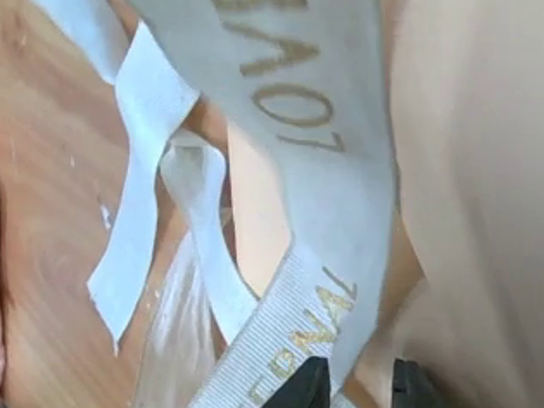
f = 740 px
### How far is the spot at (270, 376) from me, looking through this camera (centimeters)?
17.7cm.

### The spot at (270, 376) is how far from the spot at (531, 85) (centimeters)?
roughly 9.3cm

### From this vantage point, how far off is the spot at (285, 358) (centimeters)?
Roughly 17.2cm.

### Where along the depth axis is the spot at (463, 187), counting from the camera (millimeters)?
140mm, roughly.

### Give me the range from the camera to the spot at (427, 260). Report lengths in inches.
Depth: 6.0in.

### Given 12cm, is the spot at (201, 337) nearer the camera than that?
nope

